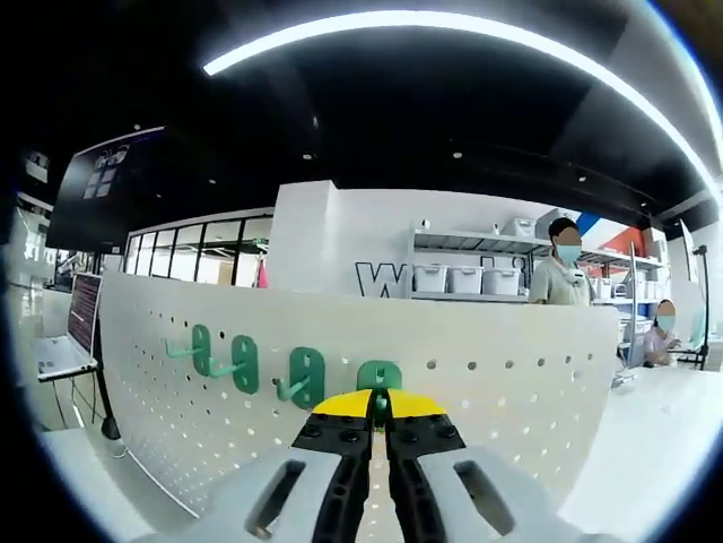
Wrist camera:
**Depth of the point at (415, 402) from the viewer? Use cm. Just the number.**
9.4

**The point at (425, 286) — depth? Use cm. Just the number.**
205.4

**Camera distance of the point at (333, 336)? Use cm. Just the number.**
14.4

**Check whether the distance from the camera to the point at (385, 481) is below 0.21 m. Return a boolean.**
True

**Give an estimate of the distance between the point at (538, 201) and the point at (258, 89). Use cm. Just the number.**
352.4

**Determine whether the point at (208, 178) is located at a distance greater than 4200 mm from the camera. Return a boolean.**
False

